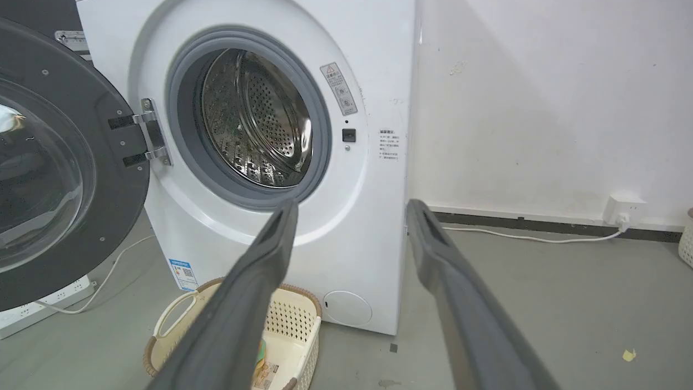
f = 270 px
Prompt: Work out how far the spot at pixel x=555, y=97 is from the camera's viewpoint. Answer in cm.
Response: 77.6 cm

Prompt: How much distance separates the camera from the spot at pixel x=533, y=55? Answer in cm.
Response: 74.6 cm

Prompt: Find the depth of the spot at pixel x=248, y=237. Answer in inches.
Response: 24.0 in

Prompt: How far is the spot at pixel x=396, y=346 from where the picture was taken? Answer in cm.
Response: 62.7 cm

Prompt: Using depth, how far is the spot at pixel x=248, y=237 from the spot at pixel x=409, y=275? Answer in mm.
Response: 475 mm

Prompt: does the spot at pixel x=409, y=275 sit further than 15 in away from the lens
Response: Yes

